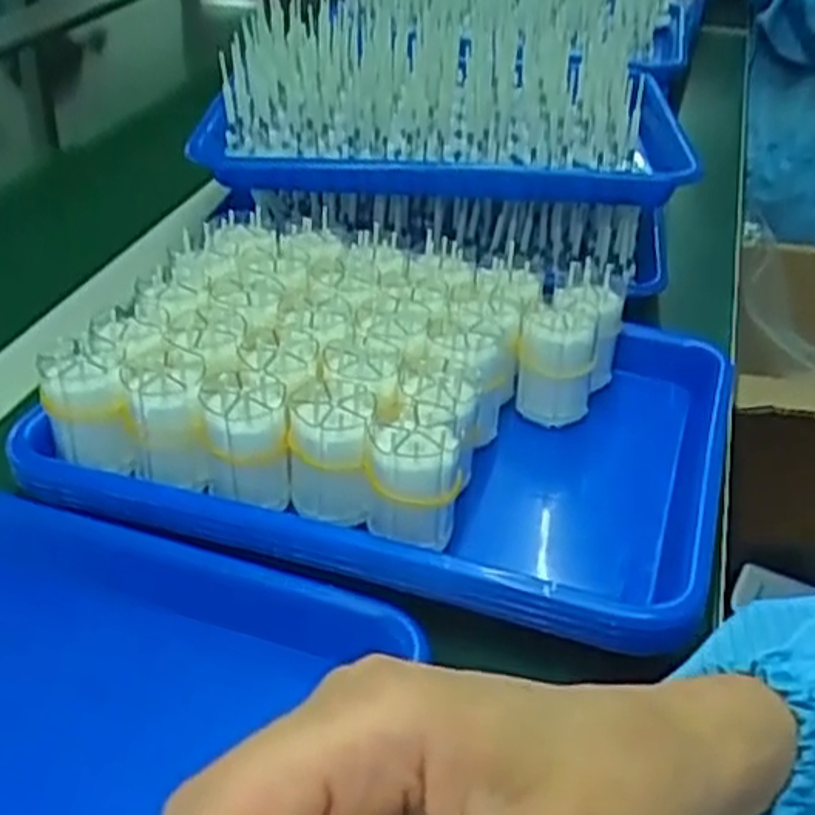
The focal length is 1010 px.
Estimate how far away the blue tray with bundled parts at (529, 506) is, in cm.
52.3
